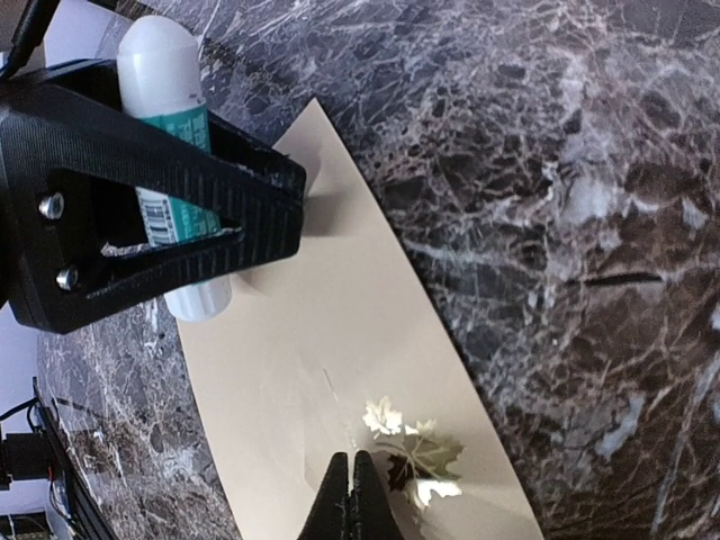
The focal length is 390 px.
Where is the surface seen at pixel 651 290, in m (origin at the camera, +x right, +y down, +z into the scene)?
(0.062, 0.004, 0.062)

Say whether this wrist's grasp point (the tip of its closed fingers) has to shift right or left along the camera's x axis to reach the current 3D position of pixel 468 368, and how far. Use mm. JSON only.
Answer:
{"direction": "right", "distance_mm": 27}

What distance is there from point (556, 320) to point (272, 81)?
5.40 inches

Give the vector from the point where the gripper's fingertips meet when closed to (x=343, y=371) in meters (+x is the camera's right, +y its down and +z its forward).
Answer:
(-0.002, -0.024, 0.011)

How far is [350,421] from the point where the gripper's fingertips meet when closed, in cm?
1.3

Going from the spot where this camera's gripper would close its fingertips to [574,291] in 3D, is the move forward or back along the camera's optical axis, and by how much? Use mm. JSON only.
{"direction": "back", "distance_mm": 21}

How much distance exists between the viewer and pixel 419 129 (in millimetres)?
101

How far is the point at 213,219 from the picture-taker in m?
0.099

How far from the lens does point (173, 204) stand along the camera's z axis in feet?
0.301

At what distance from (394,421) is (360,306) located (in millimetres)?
32

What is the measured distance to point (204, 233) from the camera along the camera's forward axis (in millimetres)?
99

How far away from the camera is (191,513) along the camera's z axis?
14.9 centimetres

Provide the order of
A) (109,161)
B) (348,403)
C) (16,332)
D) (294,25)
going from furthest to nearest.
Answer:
(16,332), (294,25), (348,403), (109,161)

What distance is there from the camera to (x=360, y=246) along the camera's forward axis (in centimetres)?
10.7

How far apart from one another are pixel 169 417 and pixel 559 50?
0.691 ft

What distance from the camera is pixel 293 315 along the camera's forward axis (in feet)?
0.390

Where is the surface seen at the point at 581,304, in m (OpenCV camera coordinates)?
(0.049, 0.007, 0.072)

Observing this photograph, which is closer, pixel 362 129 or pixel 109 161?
pixel 109 161

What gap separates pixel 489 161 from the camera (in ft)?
0.288

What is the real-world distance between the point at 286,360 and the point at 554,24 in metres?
0.127

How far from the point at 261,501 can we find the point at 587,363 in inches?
4.49

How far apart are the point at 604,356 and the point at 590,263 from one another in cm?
2.0

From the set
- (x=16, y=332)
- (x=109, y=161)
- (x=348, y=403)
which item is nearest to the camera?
(x=109, y=161)

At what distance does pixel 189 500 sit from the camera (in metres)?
0.151

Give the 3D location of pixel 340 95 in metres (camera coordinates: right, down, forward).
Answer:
(-0.003, -0.059, 0.121)

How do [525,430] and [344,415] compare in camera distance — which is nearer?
[525,430]

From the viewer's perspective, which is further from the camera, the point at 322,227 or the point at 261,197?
the point at 322,227
